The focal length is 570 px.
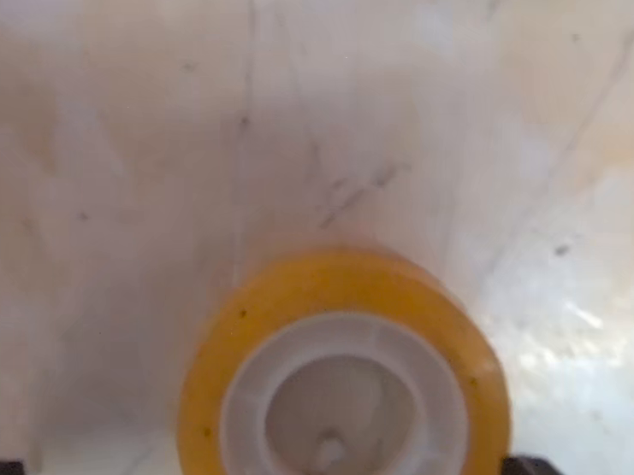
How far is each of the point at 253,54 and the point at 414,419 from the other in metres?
0.063

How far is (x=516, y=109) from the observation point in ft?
0.305

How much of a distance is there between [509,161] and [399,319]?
0.097ft

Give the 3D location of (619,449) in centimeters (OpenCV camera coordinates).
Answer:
(5.1, 3.3, 11.1)

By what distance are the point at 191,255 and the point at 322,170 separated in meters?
0.025

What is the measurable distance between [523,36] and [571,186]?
24 millimetres

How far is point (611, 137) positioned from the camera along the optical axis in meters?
0.096

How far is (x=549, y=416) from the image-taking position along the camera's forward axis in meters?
0.108

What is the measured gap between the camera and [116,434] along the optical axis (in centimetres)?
10.2

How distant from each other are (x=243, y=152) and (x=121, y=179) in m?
0.020

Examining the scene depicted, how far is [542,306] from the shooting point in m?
0.103

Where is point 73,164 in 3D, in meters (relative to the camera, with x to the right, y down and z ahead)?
(-0.040, -0.011, 0.088)

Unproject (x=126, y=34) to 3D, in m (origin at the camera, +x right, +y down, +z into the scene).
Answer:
(-0.030, -0.030, 0.084)

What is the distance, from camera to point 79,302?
0.095m

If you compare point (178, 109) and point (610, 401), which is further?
point (610, 401)

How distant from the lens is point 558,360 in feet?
0.346

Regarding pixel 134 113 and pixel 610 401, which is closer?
pixel 134 113

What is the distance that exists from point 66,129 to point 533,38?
2.92 inches

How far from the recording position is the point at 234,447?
3.79 inches

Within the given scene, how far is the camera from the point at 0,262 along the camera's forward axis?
0.091m
